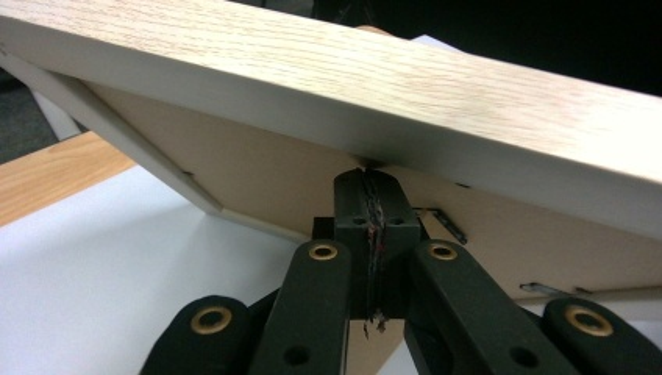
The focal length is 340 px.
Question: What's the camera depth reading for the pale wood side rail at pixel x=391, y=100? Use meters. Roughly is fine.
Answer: around 0.07 m

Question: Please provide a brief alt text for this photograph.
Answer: Black gripper near the back of a tilted wood-edged frame

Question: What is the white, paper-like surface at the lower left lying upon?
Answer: It is lying on a surface with a wood-like finish.

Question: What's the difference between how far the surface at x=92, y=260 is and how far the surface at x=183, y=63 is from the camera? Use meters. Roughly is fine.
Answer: around 0.16 m

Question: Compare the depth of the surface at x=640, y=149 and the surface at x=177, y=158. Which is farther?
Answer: the surface at x=177, y=158

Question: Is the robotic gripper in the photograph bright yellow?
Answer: No, the gripper is black.

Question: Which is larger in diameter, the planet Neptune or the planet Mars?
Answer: Neptune is larger in diameter than Mars.

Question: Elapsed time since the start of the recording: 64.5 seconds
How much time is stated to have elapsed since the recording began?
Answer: 64.5 seconds

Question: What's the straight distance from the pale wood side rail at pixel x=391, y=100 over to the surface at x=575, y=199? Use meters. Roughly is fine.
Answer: around 0.05 m

